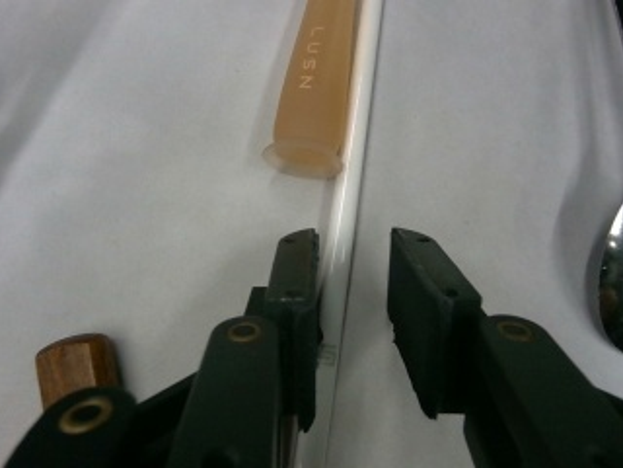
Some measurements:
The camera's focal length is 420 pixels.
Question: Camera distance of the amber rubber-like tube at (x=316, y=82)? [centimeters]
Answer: 11.2 centimeters.

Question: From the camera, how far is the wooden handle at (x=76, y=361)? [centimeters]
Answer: 9.9 centimeters.

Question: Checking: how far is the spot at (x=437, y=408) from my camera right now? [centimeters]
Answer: 7.4 centimeters.

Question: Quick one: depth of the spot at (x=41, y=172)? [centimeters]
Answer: 11.8 centimeters.

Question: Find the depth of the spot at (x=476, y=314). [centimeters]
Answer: 7.0 centimeters.

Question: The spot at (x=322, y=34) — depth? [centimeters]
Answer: 11.6 centimeters.

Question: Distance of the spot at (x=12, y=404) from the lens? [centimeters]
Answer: 10.6 centimeters.

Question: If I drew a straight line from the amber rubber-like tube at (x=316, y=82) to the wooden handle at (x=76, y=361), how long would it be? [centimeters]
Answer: 9.0 centimeters.

